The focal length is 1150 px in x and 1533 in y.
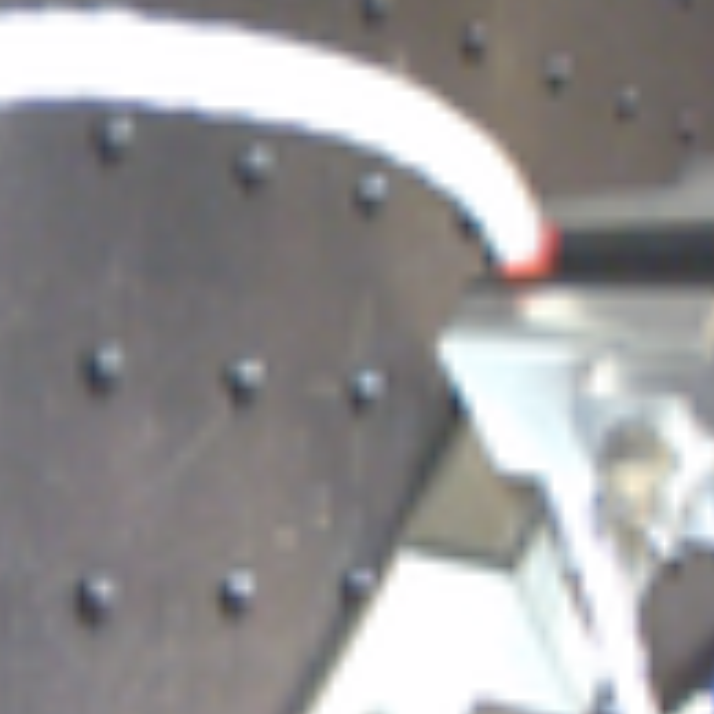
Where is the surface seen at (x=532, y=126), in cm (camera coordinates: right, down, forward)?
(3.4, -3.3, 21.8)

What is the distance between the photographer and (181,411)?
0.165 m

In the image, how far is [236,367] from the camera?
174mm

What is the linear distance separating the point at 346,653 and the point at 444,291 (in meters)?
0.051

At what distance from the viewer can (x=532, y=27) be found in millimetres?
219

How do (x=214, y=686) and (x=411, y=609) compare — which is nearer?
(x=214, y=686)

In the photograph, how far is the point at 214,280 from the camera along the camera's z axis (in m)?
0.169

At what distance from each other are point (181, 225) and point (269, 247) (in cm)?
1.6

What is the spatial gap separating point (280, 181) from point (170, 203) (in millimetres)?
21

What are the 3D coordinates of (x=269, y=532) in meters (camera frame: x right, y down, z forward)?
(-0.013, 0.020, 0.176)

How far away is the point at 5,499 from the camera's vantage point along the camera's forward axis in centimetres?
14.6

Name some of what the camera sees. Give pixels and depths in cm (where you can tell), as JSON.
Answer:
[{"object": "cable", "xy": [60, 82]}, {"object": "fixture", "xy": [444, 675], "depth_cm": 19.7}]

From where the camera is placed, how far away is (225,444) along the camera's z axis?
0.558 feet

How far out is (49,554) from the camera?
151 mm

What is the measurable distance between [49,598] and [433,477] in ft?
0.242

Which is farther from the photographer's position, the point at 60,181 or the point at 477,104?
the point at 477,104

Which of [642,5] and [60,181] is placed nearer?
[60,181]

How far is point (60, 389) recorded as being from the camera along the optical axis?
152 mm
